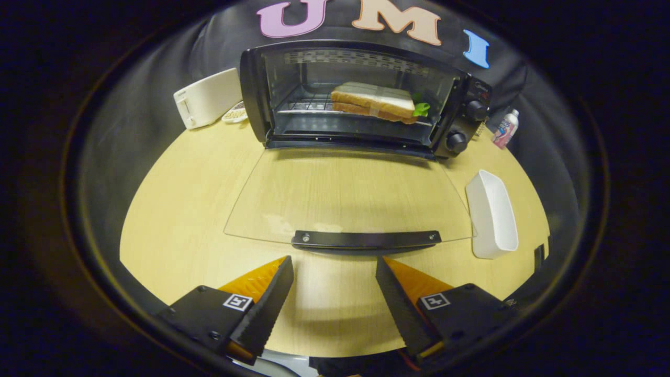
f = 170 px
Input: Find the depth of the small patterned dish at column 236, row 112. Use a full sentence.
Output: The small patterned dish at column 236, row 112 sits 33 centimeters from the camera.
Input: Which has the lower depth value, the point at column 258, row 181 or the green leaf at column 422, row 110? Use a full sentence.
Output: When the point at column 258, row 181 and the green leaf at column 422, row 110 are compared by distance to the camera, the closer is the green leaf at column 422, row 110.
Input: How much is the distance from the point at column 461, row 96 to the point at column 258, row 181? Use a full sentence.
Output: The point at column 461, row 96 and the point at column 258, row 181 are 32 centimeters apart.
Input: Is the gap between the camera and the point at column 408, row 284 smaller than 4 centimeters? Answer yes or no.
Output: no
